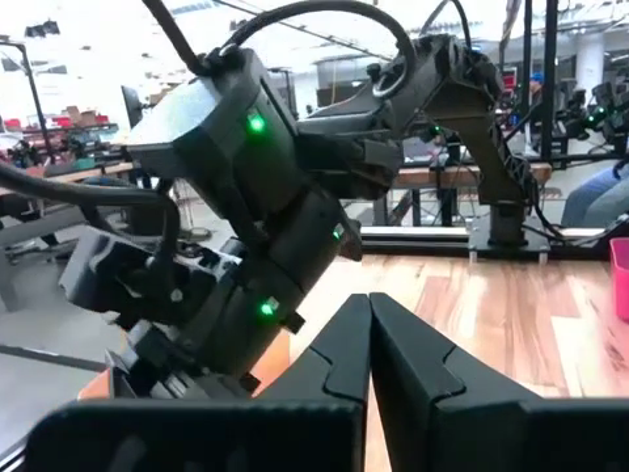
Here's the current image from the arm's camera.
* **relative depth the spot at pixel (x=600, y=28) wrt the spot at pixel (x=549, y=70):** 5.6 ft
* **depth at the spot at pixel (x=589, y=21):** 10.8 ft
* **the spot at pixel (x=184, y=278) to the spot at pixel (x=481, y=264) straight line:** 1.9 ft
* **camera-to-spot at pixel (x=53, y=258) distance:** 12.8 ft
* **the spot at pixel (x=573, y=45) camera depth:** 11.2 ft
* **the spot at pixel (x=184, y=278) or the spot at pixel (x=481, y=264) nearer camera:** the spot at pixel (x=184, y=278)
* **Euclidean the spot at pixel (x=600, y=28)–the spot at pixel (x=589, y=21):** 0.4 ft
